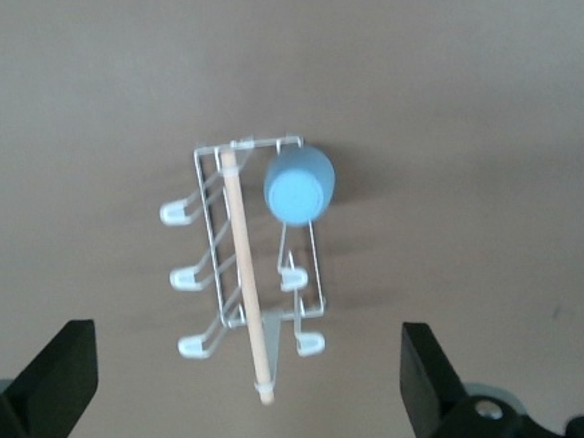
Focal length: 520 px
what's the in-plane offset to the cup at [300, 180] from the tool tip's line
(in cm)
2.8cm to the right, 1.2cm up
distance from camera to the cup at [300, 180] (cm)?
Approximately 48.7cm
How far apart sideways are the gripper tips and the holder at [245, 258], and in what direction (cm)?
2.3cm to the left
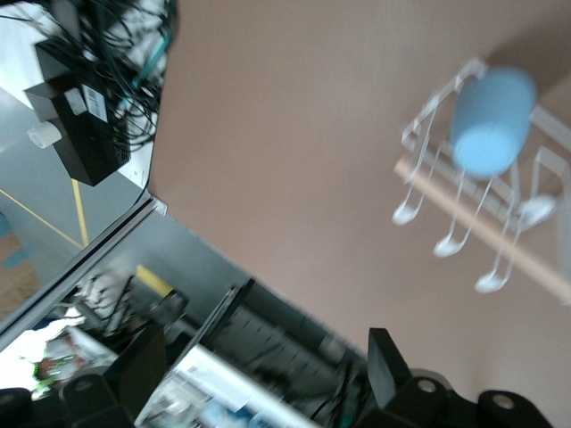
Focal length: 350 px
what's the in-plane offset to the bare looped prongs at [446, 246] from the tool tip's line
(in cm)
20.0cm to the right, 0.6cm up
distance from camera to the cup at [491, 121] (cm)?
Approximately 30.5cm
How far apart sideways are the gripper tips and the cup at [491, 121], and in what direction (cm)?
19.1cm to the right
